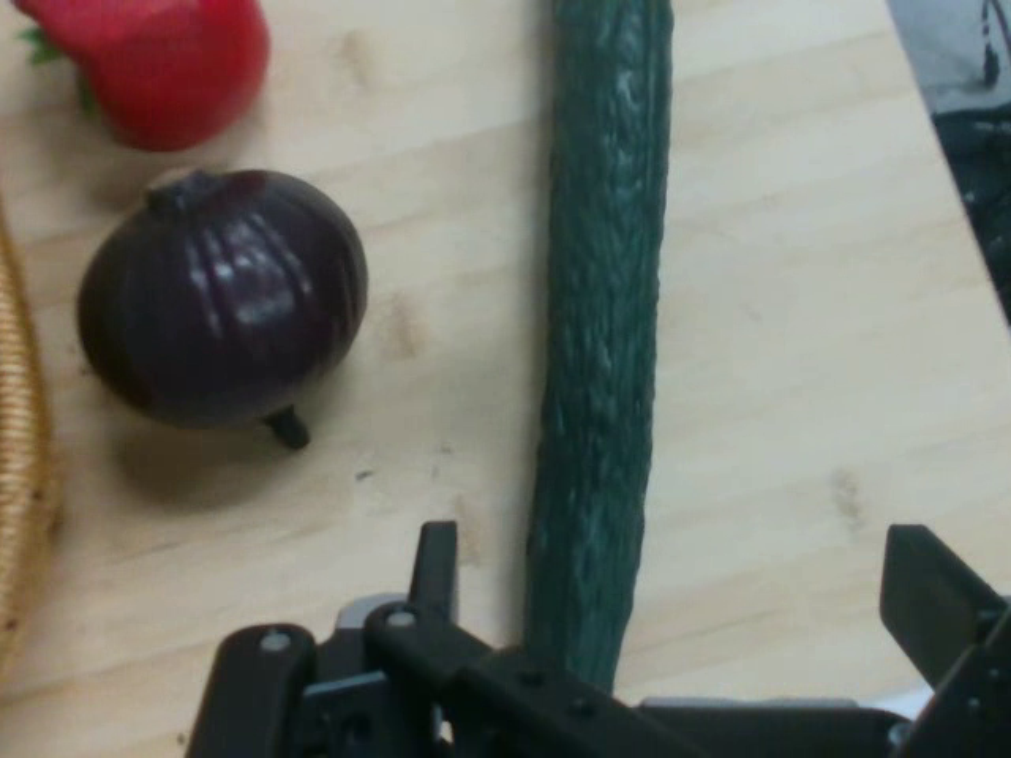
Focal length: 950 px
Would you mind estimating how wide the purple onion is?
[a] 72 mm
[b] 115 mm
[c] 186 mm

[a] 72 mm

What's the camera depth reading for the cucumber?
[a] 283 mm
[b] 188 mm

[a] 283 mm

